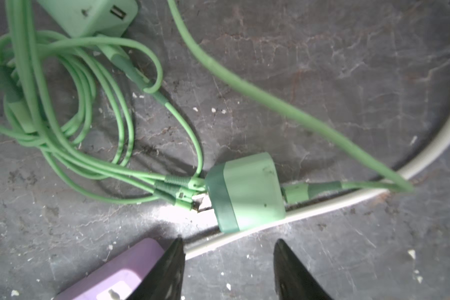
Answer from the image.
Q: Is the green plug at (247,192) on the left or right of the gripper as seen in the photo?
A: right
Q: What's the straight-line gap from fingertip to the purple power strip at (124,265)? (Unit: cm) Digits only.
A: 9.6
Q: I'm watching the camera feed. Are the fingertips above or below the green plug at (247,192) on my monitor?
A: below
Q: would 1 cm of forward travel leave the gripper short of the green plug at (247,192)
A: yes
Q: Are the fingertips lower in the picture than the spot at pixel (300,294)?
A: no
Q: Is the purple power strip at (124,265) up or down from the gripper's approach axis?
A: down
